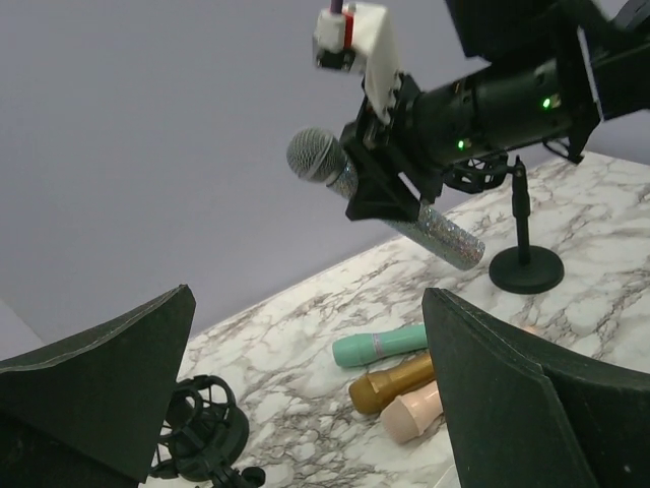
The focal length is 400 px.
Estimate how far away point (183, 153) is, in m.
0.646
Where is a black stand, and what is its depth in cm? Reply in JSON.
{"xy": [522, 269], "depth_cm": 62.7}
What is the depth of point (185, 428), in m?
0.335
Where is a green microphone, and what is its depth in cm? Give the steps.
Location: (360, 350)
Endpoints: (377, 333), (381, 358)
Size in the image = √((381 - 377)² + (358 - 333)²) = 25 px
Real size ≈ 3.6 cm
Depth = focal length · real size / size in the image = 400 · 3.6 / 25 = 57.6 cm
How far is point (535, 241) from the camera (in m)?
0.696
